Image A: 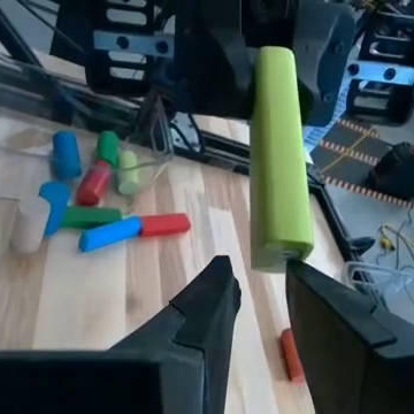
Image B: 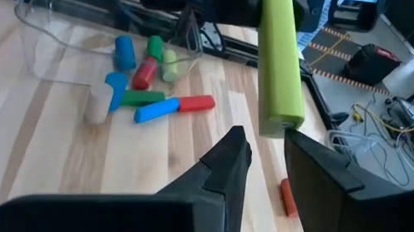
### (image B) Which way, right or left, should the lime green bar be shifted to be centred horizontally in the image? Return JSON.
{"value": "left"}

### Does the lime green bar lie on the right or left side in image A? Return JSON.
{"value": "right"}

